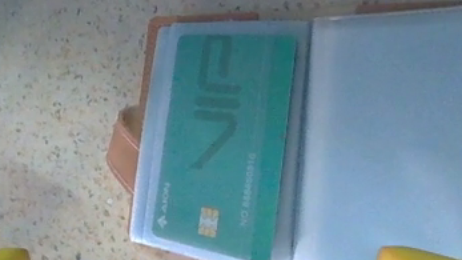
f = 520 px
From end to end, how long is the teal card (cm)? -> 8.5 cm
I'd like the distance from the camera to the teal card. Measure in cm. -> 20.8 cm
